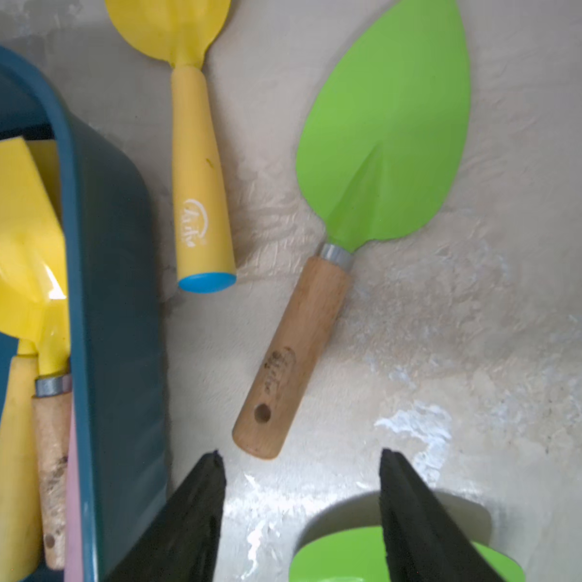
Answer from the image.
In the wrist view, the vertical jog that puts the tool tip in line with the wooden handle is 0.4 cm up.
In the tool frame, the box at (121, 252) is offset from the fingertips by 7.7 cm left, 3.8 cm up and 6.9 cm forward.
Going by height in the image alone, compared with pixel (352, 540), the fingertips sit higher.
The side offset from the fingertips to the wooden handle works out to 0.3 cm left.
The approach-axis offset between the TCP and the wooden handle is 4.9 cm.
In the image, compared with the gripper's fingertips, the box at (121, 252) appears higher.
